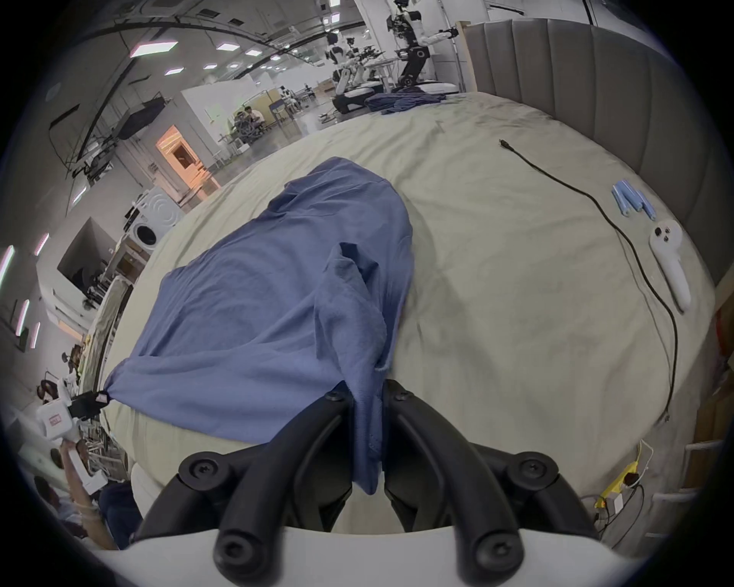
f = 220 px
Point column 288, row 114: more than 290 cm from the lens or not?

yes

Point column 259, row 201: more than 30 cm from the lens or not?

yes

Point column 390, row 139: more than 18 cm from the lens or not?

yes

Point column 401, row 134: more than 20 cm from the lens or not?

yes

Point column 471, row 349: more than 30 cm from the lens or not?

no

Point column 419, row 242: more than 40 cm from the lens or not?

no

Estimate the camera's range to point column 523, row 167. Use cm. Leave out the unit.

25.8

